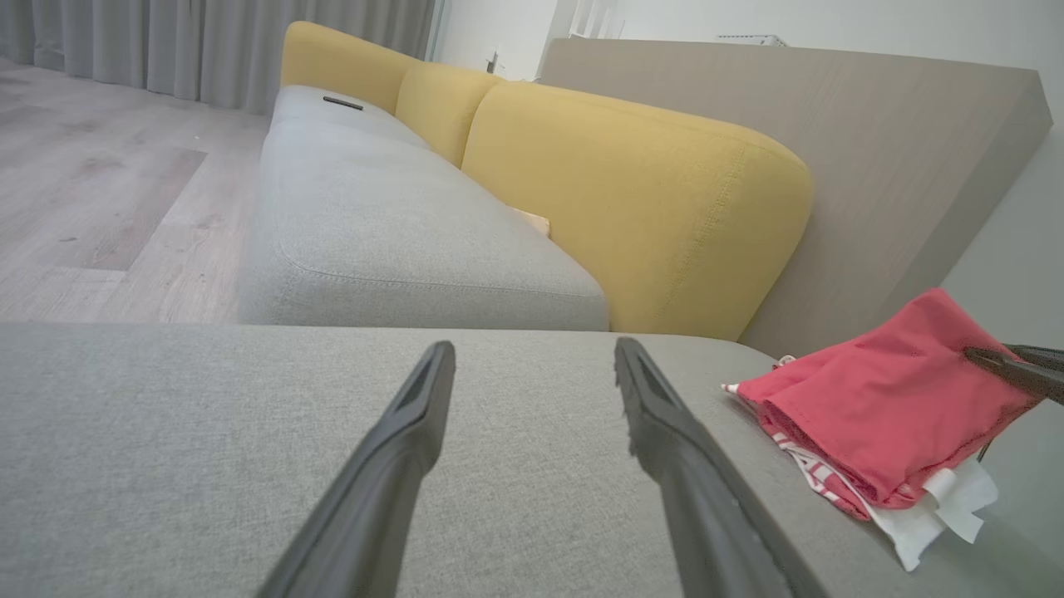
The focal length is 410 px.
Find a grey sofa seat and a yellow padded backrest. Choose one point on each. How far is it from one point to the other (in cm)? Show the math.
Grey sofa seat: pixel (183, 428), depth ≈ 19.6 cm
Yellow padded backrest: pixel (670, 192), depth ≈ 71.0 cm
Gap across the image ≈ 49.8 cm
Depth gap = 71.0 - 19.6 = 51.4 cm
Straight-line distance = √(gap across the image² + depth gap²) = √(49.8² + 51.4²) = 71.6 cm
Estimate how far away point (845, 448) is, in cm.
32.0
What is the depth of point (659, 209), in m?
0.728
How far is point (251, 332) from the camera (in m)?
0.296
